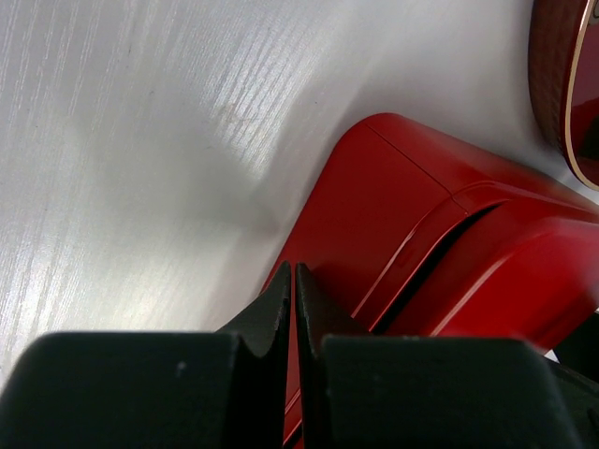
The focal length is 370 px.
(1) Check whether the spot at pixel (146, 164) lies at a greater depth than the spot at pixel (489, 84).
Solution: no
(2) What distance separates the spot at pixel (380, 322) from the camera?
Solution: Looking through the camera, the spot at pixel (380, 322) is about 11.3 centimeters away.
(3) what is distance of the spot at pixel (382, 52) to the camera
Solution: In camera coordinates, the spot at pixel (382, 52) has a depth of 12.7 centimeters.
(4) Check whether the spot at pixel (344, 18) lies at a greater depth than the spot at pixel (512, 91).
Solution: no
(5) What distance separates the spot at pixel (98, 147) from the camera?
Solution: The z-distance from the camera to the spot at pixel (98, 147) is 10.7 centimeters.
(6) How far is the spot at pixel (382, 52) to the spot at pixel (146, 164)?
Solution: Measured in 3D, the distance from the spot at pixel (382, 52) to the spot at pixel (146, 164) is 8.8 centimeters.
